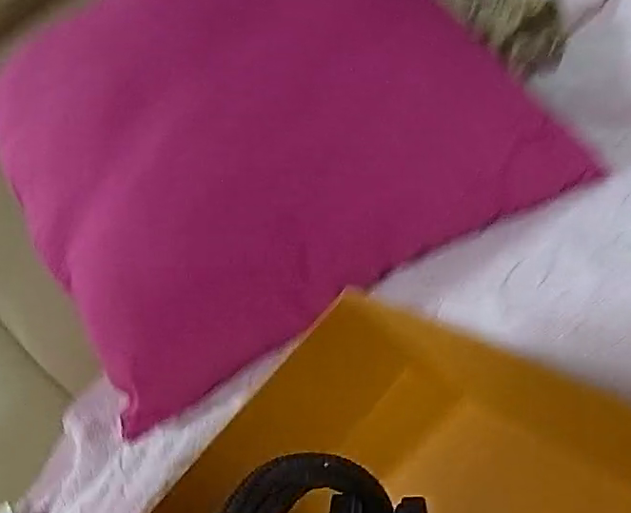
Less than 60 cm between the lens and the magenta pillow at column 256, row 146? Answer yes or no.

yes

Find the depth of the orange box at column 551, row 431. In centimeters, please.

20.9 cm

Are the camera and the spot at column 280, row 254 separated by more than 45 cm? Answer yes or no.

no

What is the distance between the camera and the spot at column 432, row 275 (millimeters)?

367 mm

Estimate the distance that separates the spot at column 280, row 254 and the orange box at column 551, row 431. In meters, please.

0.203 m

